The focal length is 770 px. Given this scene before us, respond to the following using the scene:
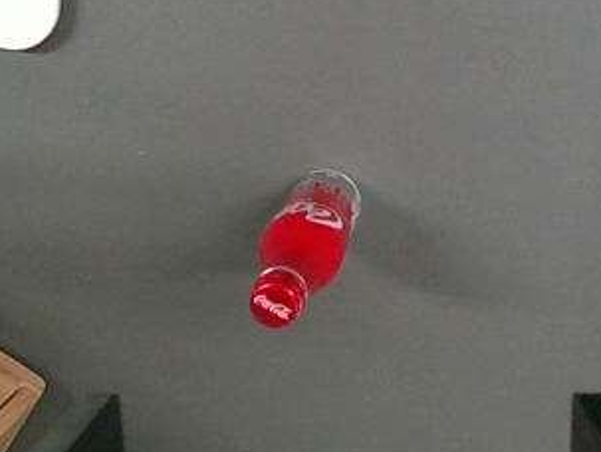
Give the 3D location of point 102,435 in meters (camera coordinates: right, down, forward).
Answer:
(-0.034, 0.036, 0.142)

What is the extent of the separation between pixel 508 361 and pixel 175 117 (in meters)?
0.325

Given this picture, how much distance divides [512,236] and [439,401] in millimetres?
153

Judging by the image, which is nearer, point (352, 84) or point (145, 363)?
point (352, 84)

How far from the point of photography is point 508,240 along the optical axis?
579 millimetres

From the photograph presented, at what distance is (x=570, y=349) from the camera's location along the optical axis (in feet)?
1.969

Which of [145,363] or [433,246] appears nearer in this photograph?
[433,246]

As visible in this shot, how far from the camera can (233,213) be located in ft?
1.991

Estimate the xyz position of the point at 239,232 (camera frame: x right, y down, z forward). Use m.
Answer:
(-0.047, 0.004, 0.611)

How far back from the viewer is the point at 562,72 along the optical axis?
0.531 metres

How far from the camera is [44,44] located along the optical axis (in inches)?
23.07

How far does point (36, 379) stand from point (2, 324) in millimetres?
54

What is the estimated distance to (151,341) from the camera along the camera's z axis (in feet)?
2.149

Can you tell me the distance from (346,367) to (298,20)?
280 mm

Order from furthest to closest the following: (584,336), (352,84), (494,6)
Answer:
1. (584,336)
2. (352,84)
3. (494,6)

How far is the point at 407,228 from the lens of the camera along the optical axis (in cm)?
58.9

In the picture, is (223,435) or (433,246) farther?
(223,435)

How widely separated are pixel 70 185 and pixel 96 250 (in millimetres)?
56

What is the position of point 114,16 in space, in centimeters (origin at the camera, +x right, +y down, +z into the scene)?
(-13.7, -15.6, 57.1)

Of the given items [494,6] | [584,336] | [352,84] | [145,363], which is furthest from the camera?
[145,363]

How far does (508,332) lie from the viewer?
603 millimetres

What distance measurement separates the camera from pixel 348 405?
25.45 inches

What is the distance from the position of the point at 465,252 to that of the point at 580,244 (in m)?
0.088
